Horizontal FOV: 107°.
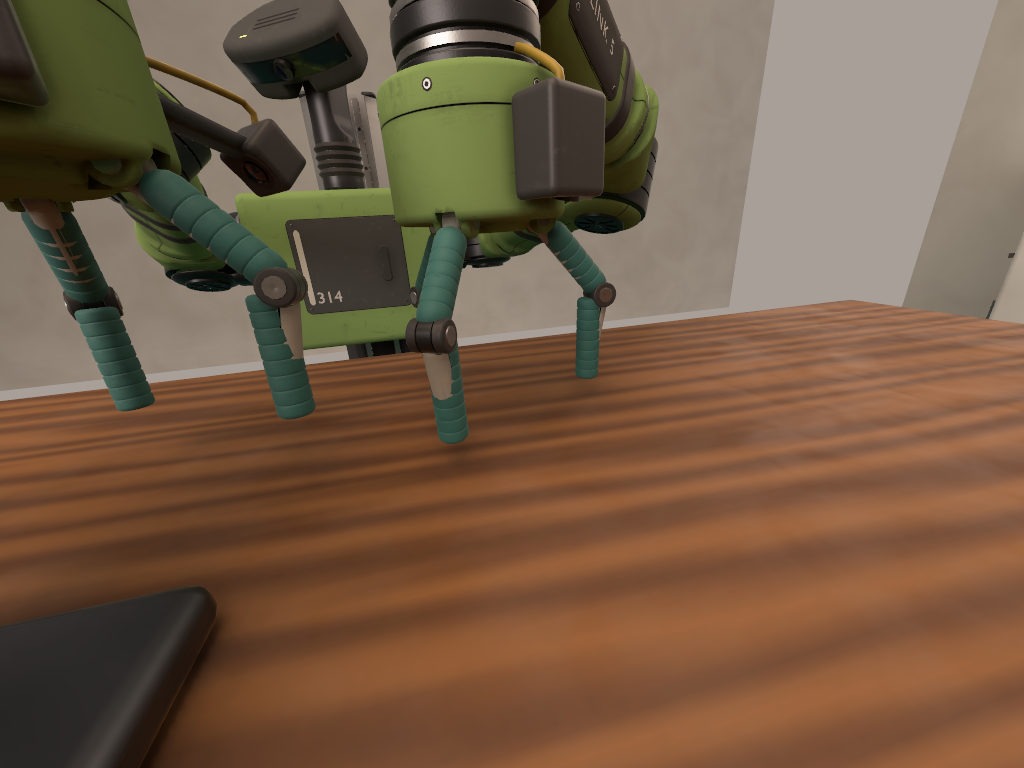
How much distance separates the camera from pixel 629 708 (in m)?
0.083

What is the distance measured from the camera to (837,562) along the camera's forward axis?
114mm

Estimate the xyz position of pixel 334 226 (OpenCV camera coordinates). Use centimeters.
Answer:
(-25.6, -22.7, 55.2)

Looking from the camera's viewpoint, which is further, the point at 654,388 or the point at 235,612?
the point at 654,388

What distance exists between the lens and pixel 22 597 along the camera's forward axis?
12.0 centimetres

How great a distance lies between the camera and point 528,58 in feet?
0.502

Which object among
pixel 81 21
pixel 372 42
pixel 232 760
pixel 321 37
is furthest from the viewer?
pixel 372 42

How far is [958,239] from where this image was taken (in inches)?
84.40

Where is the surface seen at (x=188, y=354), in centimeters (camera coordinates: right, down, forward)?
(-258.9, -23.6, 306.6)

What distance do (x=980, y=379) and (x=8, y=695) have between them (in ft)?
1.356

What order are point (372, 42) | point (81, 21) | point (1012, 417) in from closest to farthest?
point (81, 21), point (1012, 417), point (372, 42)

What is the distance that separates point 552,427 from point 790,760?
0.142 m

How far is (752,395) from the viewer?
0.224m

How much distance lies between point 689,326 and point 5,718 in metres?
0.428

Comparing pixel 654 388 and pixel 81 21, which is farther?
pixel 654 388

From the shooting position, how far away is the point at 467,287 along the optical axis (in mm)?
3388

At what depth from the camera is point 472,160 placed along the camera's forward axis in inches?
5.77

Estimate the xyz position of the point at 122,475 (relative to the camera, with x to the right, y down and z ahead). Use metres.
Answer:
(-0.186, 0.044, 0.183)

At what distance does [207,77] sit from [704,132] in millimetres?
3824

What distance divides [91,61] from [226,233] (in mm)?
48

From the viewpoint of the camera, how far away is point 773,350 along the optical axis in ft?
0.975

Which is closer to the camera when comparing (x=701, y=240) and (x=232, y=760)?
(x=232, y=760)

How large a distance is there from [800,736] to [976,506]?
12.0 cm
